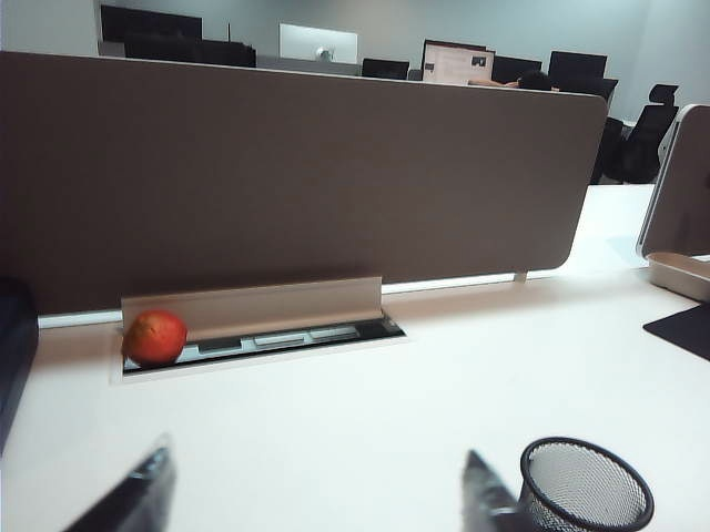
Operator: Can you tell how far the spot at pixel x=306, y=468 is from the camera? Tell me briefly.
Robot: Estimated at 47.9 centimetres.
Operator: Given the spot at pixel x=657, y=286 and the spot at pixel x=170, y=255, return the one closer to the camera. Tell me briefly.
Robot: The spot at pixel x=170, y=255, I think.
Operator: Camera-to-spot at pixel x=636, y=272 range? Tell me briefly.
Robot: Around 107.2 centimetres.
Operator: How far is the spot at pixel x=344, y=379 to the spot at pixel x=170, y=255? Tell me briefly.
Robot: About 28.8 centimetres apart.
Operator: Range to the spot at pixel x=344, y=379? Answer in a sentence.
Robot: Its depth is about 61.9 centimetres.
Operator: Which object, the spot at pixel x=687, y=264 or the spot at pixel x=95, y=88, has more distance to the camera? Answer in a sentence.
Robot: The spot at pixel x=687, y=264 is further away.
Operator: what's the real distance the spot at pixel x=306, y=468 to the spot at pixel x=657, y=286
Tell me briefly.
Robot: Around 83.8 centimetres, point to point.
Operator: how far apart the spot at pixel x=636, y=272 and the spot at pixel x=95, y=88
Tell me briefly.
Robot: 103.3 centimetres
